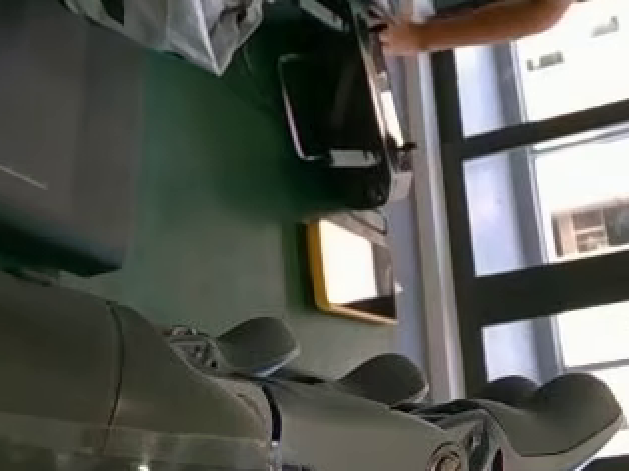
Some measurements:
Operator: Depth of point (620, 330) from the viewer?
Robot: Approximately 297.5cm
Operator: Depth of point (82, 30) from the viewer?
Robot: Approximately 42.1cm
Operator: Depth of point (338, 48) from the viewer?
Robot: Approximately 67.8cm
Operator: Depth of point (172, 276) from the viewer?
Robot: Approximately 50.7cm
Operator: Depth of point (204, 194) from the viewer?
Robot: Approximately 55.4cm
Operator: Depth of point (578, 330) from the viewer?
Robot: Approximately 306.5cm
